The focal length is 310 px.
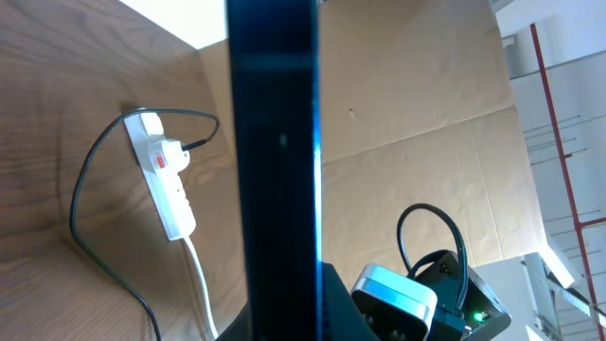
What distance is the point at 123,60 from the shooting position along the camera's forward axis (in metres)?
0.495

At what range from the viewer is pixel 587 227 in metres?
3.109

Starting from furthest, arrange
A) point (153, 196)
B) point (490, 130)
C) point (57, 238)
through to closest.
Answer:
point (490, 130), point (153, 196), point (57, 238)

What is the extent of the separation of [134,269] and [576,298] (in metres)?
4.331

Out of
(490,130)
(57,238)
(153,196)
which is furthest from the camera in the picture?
(490,130)

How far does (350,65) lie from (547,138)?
315.8 cm

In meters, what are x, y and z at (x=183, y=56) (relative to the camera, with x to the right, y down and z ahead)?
(-0.304, -0.285, 0.763)

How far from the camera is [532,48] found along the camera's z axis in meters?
2.887

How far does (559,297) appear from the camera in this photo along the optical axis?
10.991ft

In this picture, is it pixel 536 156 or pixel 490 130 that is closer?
pixel 490 130

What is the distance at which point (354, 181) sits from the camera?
35.10 inches

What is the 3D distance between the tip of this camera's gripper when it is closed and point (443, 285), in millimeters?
192

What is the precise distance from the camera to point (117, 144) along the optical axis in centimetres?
42.6

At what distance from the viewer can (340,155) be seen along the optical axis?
885 mm

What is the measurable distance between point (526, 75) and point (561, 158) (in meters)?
0.900

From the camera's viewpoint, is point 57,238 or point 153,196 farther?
point 153,196

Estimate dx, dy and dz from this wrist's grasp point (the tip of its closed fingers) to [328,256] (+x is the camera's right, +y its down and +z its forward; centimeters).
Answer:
(7.0, 22.5, 83.7)

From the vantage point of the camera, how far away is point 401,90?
32.97 inches

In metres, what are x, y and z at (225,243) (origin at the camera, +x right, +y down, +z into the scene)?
(-0.178, 0.164, 0.689)

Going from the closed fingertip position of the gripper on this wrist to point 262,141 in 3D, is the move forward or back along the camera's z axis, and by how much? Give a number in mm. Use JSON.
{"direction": "back", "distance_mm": 47}

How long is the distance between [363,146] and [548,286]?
3.837 metres

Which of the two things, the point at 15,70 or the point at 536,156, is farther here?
the point at 536,156

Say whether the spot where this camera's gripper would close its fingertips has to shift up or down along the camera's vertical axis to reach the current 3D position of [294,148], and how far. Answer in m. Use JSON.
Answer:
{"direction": "up", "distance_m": 0.037}

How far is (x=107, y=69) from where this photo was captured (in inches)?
17.68

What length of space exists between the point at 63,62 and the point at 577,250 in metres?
4.295

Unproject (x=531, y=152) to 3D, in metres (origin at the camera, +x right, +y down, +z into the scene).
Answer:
(2.275, -0.188, 3.061)

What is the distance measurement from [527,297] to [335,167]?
401.1 cm
